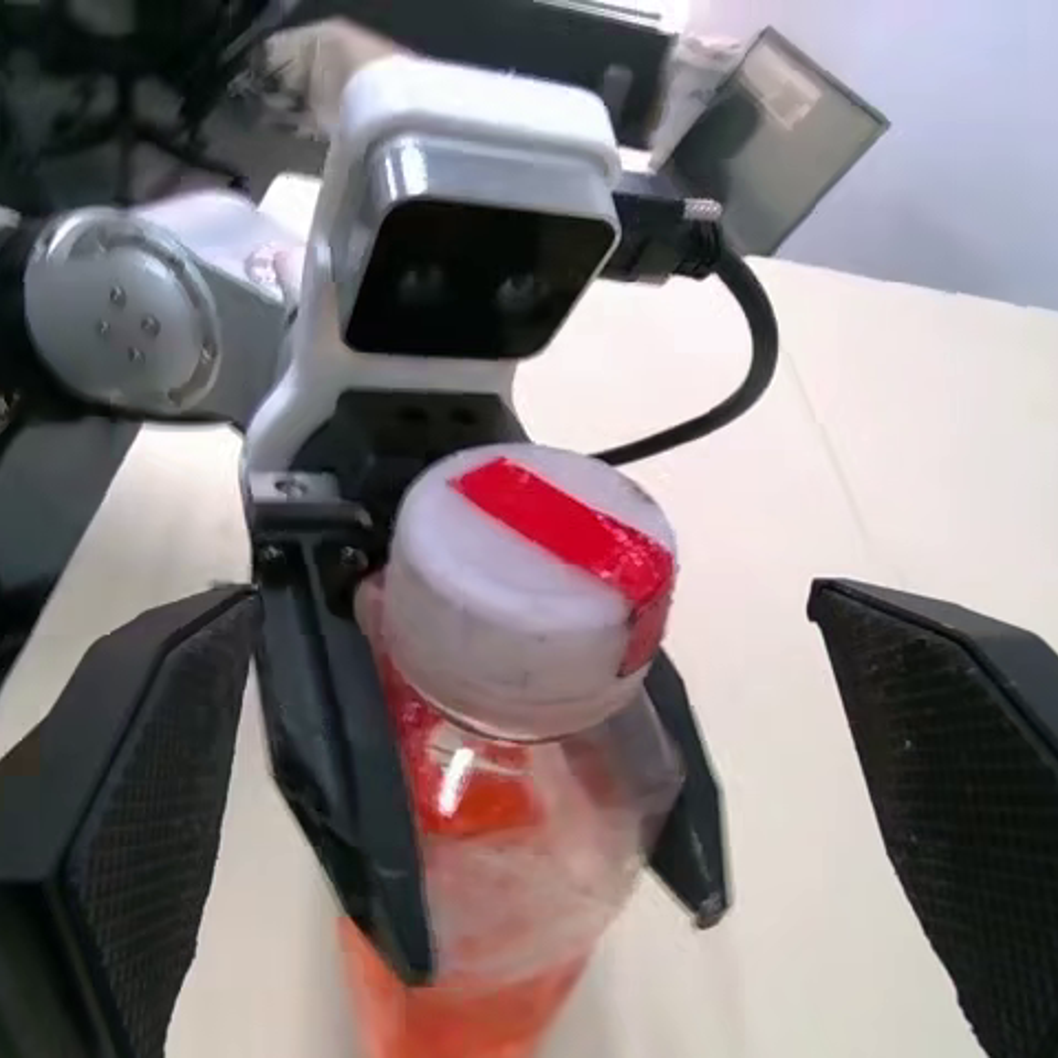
Looking at the picture, what's the actual width of the white cap (cm)? A rough figure will do. Tell me briefly.
Best guess: 3 centimeters.
